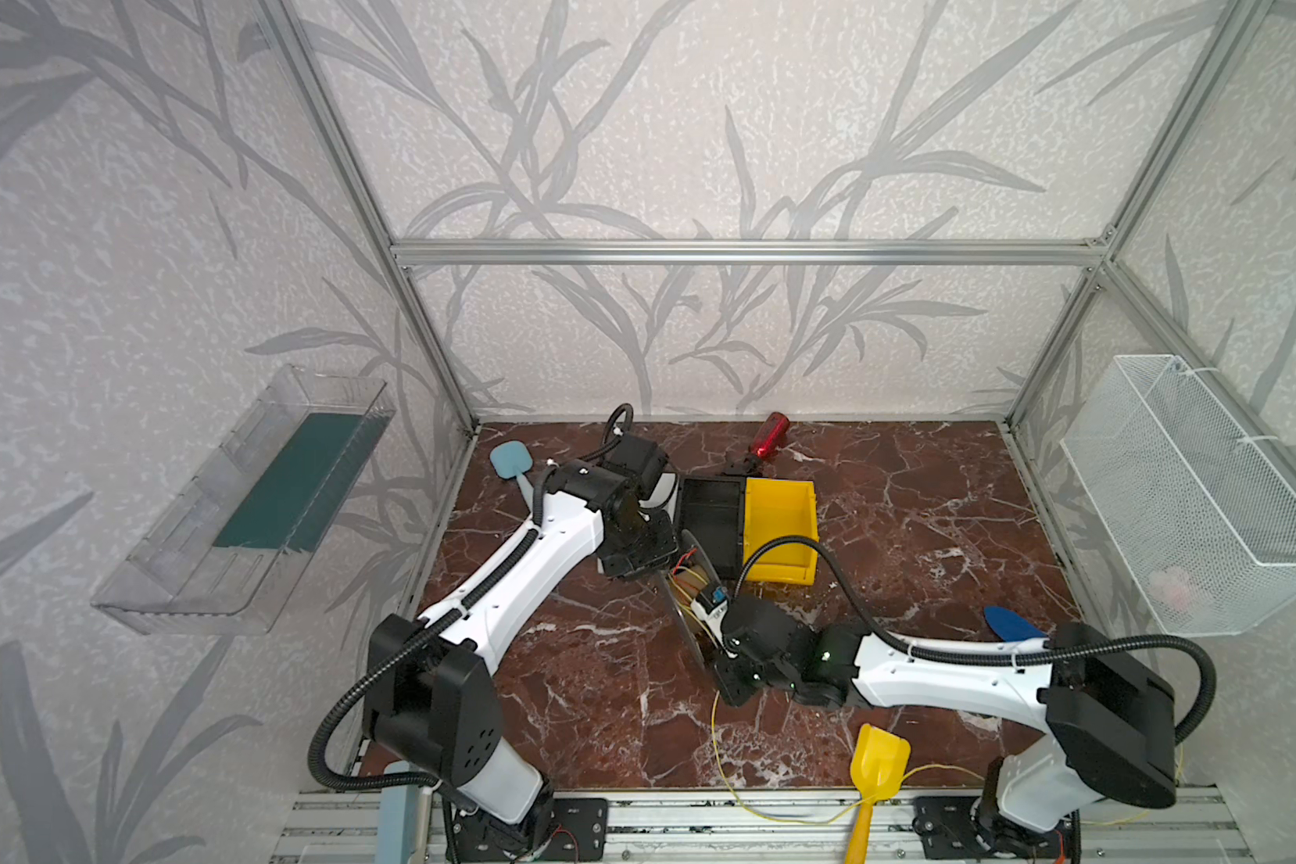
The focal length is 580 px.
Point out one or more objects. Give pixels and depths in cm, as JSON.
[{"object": "red handled screwdriver", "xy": [774, 431], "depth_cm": 116.8}, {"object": "white wire basket", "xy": [1217, 526], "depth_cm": 63.5}, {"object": "yellow plastic scoop", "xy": [879, 756], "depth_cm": 80.4}, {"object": "pink item in basket", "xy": [1172, 584], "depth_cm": 74.4}]
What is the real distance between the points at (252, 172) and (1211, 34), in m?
1.235
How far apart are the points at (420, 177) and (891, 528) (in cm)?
97.7
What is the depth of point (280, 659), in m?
0.756
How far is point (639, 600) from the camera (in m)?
0.970
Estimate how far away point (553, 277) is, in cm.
101.9
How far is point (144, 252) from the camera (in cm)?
57.5
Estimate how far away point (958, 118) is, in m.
0.838
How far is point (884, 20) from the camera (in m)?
0.747
